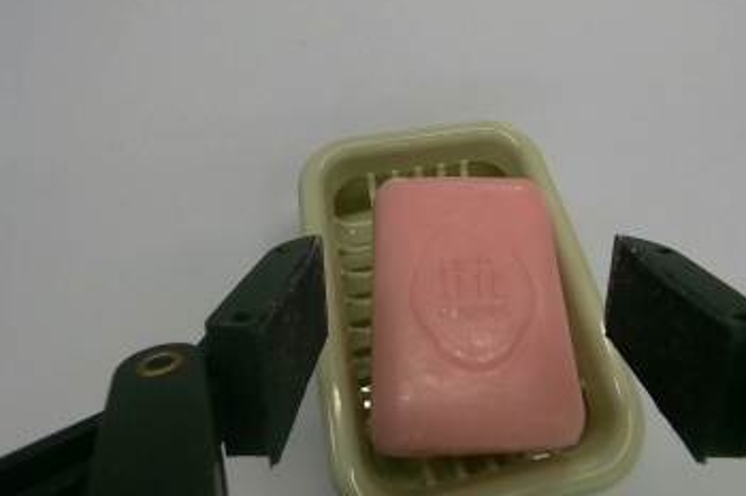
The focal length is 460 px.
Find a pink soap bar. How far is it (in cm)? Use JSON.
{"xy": [476, 388], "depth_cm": 11.3}
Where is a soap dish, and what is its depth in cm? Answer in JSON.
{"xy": [478, 150], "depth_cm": 17.0}
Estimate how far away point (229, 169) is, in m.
0.192
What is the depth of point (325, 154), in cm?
15.8
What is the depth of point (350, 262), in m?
0.156
